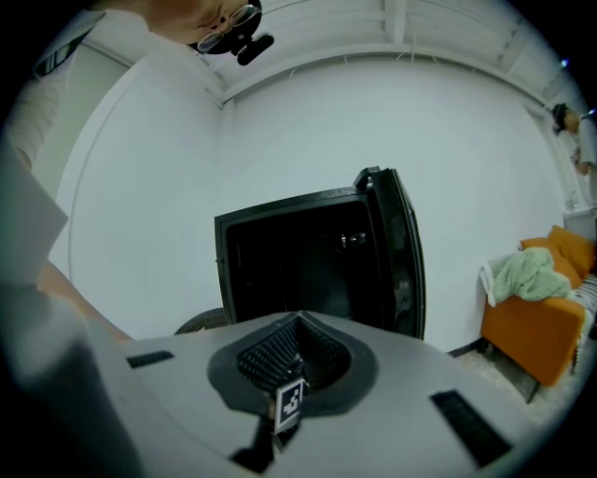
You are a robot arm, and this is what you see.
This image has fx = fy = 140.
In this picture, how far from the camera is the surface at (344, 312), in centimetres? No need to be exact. Approx. 52 cm.
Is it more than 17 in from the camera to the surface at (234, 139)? Yes.
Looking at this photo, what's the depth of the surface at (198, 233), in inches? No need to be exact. Approx. 33 in.
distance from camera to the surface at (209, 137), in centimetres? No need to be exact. Approx. 98 cm.
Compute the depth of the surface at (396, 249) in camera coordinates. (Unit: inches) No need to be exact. Approx. 8 in.
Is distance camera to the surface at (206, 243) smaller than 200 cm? Yes.
